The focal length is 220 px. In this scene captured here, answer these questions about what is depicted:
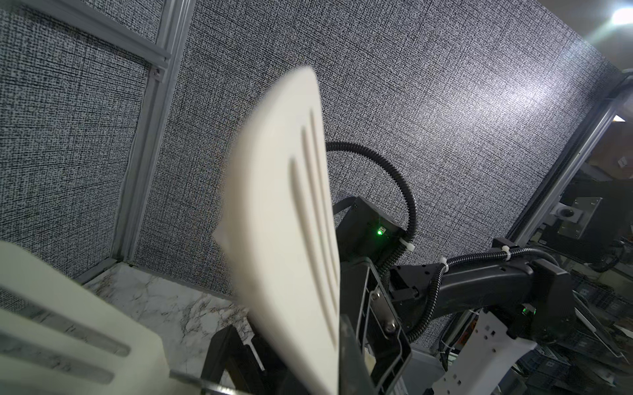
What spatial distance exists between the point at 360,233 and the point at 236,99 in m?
0.46

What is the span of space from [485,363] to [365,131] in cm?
46.7

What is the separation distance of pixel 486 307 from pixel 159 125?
28.57 inches

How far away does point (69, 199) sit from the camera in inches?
16.00

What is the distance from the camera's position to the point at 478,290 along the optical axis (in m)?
0.28

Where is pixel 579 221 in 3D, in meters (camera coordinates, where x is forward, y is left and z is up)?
(0.629, -0.731, -0.052)

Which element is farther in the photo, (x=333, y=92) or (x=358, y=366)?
(x=333, y=92)

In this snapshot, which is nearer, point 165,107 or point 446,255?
point 165,107

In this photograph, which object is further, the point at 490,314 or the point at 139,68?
the point at 139,68

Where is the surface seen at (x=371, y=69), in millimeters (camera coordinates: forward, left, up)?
(513, -111, 288)

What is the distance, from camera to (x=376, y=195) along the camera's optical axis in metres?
0.59

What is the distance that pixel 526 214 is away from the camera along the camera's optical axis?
637 mm

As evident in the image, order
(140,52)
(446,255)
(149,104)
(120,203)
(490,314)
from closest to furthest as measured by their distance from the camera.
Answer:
(490,314) → (140,52) → (149,104) → (120,203) → (446,255)

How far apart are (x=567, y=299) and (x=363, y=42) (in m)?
0.55

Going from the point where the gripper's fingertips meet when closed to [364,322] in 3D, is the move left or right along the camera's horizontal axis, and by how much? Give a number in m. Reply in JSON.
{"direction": "right", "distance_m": 0.023}

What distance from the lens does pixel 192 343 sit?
442 millimetres

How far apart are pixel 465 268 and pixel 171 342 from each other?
0.53 meters

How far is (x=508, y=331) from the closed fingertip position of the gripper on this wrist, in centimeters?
36.3

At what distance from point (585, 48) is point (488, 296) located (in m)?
0.68

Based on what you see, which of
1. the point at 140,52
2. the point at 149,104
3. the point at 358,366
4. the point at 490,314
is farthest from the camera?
the point at 149,104

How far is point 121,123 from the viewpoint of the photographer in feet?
1.47

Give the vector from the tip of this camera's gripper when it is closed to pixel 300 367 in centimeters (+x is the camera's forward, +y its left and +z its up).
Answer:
(-4.6, 0.5, 1.6)

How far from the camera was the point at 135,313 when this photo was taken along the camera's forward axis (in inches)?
17.46

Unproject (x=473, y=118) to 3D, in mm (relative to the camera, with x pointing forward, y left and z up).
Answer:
(558, -379, 196)

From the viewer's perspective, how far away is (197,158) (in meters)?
0.54

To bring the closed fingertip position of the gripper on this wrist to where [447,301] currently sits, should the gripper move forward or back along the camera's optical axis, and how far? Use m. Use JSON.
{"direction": "forward", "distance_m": 0.175}

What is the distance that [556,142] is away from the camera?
0.59 meters
